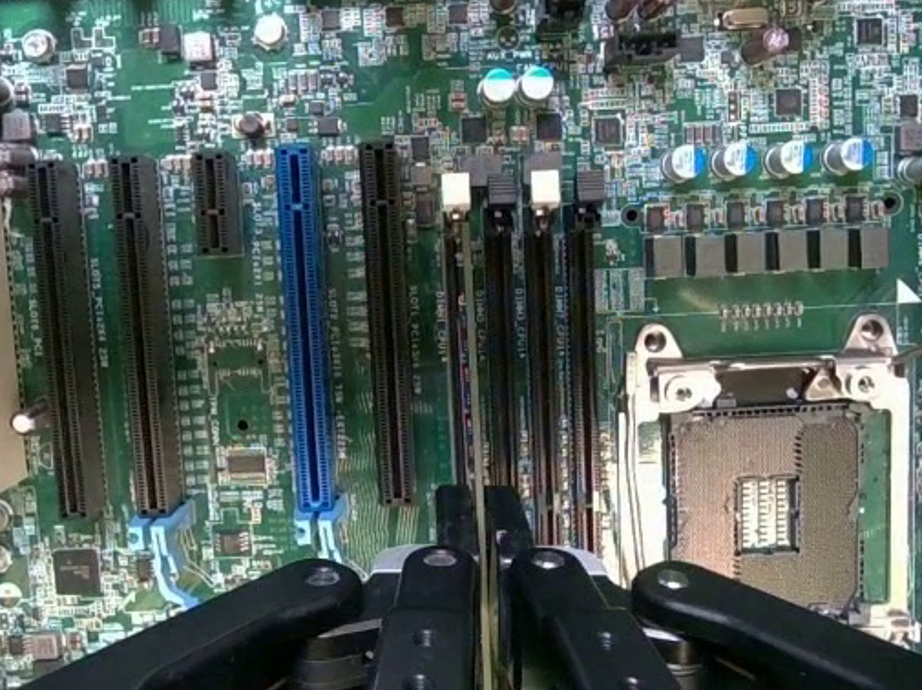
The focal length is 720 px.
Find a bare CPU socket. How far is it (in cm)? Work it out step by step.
Pixel: (762, 495)
Endpoints: (619, 473), (910, 473)
Apparent size = 910 − 619 = 291 px
True size ≈ 7.7 cm
Distance = focal length × true size ÷ apparent size = 720 × 7.7 ÷ 291 = 19.1 cm
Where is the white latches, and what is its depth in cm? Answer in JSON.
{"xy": [457, 190], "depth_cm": 16.5}
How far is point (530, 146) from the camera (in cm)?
18.2
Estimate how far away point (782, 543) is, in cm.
18.8
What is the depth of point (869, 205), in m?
0.182
